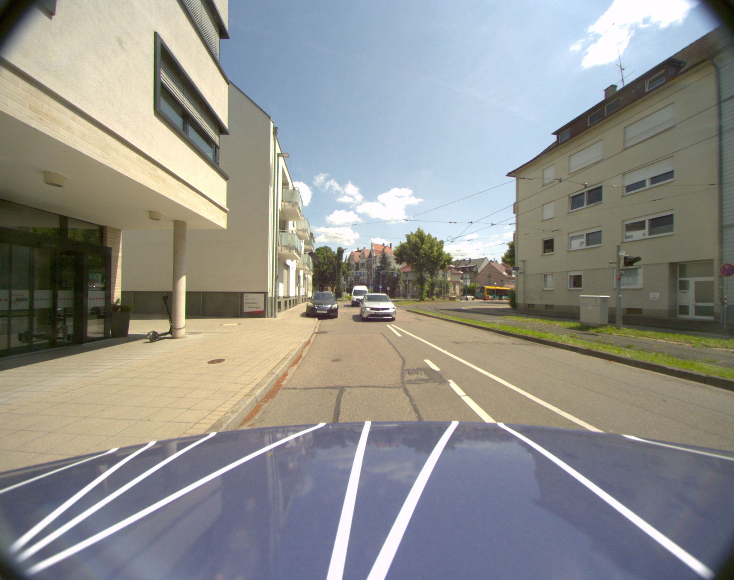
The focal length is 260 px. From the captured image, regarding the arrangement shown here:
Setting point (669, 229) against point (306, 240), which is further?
point (306, 240)

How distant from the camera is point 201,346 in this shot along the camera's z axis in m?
6.96

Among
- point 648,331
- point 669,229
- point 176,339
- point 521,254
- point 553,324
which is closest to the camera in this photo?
point 176,339

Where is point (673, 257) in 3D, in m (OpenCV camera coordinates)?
(17.37, -2.01, 14.67)

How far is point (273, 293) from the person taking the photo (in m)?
13.8

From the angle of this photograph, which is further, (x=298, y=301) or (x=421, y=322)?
(x=298, y=301)

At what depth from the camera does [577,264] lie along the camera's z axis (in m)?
19.4

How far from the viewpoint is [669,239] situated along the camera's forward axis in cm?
1451

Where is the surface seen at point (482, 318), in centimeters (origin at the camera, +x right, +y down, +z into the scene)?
(522, 117, 1175)

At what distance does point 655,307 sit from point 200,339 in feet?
76.0

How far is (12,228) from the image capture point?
7.67m

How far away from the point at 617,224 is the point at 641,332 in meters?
12.4

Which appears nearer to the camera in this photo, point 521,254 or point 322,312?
point 322,312

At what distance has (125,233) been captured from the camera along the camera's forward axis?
8205 millimetres

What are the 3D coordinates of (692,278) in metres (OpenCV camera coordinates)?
(17.78, -0.77, 14.13)

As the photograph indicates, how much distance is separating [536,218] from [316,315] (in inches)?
837

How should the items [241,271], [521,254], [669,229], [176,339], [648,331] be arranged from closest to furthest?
[176,339], [648,331], [241,271], [669,229], [521,254]

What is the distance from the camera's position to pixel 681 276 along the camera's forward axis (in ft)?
48.1

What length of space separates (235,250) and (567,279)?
2362 centimetres

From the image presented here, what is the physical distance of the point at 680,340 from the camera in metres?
7.29

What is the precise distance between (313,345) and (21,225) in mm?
8725

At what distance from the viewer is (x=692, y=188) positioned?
13603 mm

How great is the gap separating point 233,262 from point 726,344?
18183 mm
